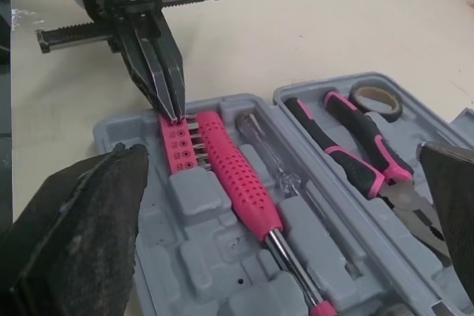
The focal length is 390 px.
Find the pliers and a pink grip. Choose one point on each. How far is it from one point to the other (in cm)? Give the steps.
Pliers: at (383, 177), depth ≈ 24.4 cm
Pink grip: at (252, 205), depth ≈ 21.2 cm
Gap across the image ≈ 8.2 cm
Depth gap = 24.4 − 21.2 = 3.2 cm
Total distance = √(gap across the image² + depth gap²) = √(8.2² + 3.2²) = 8.8 cm
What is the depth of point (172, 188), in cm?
21.6
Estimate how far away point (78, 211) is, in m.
0.062
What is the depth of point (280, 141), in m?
0.260
